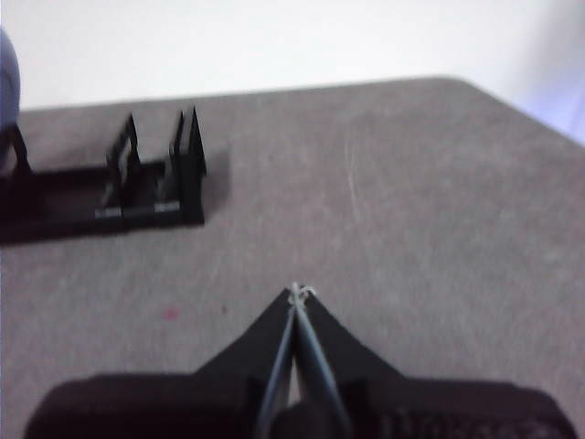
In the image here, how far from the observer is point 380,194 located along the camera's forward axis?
419mm

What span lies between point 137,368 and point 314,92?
564 mm

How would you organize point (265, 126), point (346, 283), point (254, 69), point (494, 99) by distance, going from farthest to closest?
point (254, 69) > point (494, 99) > point (265, 126) > point (346, 283)

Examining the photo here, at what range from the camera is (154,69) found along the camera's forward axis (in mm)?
689

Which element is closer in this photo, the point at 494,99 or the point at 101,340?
the point at 101,340

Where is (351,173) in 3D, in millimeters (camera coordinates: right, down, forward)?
(58, -50, 460)

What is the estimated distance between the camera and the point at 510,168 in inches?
17.84

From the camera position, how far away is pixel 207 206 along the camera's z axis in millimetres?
413

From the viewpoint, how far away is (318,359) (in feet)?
0.29

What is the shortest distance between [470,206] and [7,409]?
38.5cm

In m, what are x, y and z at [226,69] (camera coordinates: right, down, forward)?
(-0.125, -0.254, 0.703)

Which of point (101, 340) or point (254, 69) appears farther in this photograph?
point (254, 69)

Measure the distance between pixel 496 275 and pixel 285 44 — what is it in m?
0.54

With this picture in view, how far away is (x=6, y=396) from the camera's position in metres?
0.24

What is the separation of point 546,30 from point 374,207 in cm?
59.2

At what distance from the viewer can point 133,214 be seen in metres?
0.37

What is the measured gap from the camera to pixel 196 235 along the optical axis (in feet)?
1.21

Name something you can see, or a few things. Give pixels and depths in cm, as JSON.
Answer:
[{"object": "blue plate", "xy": [5, 82], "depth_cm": 38.0}]
